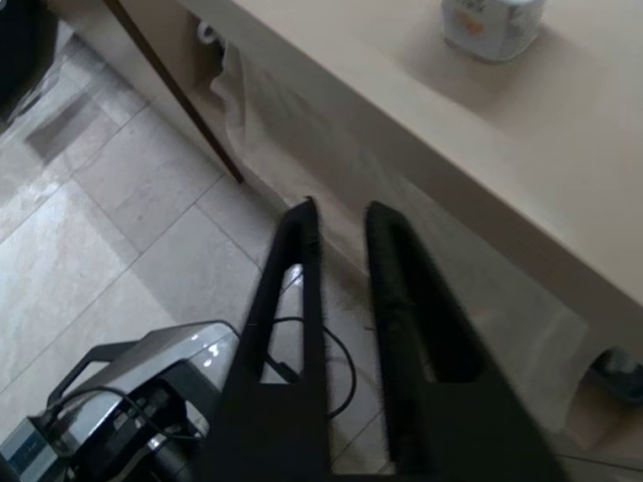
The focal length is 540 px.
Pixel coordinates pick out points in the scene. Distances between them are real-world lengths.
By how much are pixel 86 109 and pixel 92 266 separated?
46.2 cm

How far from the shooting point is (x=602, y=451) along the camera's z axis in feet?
2.194

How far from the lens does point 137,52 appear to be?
823 millimetres

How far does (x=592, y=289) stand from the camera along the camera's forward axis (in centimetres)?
28.6

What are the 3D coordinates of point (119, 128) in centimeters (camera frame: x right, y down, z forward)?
(-54.7, -30.3, 145.0)

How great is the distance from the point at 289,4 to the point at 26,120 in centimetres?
144.3

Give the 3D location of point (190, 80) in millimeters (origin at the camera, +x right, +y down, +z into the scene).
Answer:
(-222, -269, 909)

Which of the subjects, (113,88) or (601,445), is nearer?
(601,445)

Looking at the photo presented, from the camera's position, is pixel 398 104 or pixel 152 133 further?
pixel 152 133

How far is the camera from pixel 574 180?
29.0 centimetres

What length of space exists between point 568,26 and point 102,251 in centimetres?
125.6

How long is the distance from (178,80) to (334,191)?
1.061ft

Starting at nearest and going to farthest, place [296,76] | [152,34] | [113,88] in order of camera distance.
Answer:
[296,76] → [152,34] → [113,88]

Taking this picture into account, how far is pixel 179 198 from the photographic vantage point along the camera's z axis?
1347 millimetres

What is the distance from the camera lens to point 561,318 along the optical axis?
598 mm

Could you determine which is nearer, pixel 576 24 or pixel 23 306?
pixel 576 24

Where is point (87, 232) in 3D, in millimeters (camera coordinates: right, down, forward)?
(-606, -21, 1382)

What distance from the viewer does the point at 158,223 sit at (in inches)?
52.80

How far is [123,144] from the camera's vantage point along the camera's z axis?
143.3cm

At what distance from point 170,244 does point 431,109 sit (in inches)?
42.87

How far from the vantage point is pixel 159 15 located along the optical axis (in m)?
0.783

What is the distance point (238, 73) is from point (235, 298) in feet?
1.842

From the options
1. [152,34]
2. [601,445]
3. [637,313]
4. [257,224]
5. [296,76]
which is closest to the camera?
[637,313]
